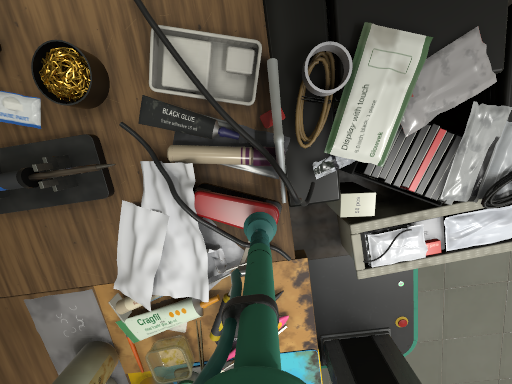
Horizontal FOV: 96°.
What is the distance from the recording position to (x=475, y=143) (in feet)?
1.227

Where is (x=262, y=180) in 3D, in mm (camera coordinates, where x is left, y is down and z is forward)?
(-8, -14, 278)

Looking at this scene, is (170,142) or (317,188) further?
(317,188)

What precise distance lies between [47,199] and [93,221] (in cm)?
5.4

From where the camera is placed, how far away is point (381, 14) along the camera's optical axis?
33.8 centimetres

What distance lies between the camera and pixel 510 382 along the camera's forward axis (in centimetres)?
126.3

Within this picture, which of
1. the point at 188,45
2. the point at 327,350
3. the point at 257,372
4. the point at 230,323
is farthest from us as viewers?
the point at 327,350

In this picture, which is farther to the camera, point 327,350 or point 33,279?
point 327,350

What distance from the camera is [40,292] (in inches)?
12.55

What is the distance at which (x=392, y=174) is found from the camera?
0.400 m

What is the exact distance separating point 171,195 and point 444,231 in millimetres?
549

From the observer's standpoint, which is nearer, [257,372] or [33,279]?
[257,372]

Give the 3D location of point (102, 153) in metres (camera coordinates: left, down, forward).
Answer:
(0.180, -0.045, 0.271)

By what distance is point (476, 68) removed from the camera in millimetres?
346

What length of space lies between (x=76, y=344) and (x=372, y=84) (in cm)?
57.6

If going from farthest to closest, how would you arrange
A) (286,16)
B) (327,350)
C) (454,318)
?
1. (454,318)
2. (327,350)
3. (286,16)

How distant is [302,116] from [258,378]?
36.2cm

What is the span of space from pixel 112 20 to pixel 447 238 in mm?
653

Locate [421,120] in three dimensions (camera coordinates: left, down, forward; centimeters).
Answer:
(-26.1, -11.3, 36.4)

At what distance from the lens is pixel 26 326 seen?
1.082 feet

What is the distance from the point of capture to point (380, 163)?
1.249ft

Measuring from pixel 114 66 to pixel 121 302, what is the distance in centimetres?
28.6

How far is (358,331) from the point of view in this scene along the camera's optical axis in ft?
2.930
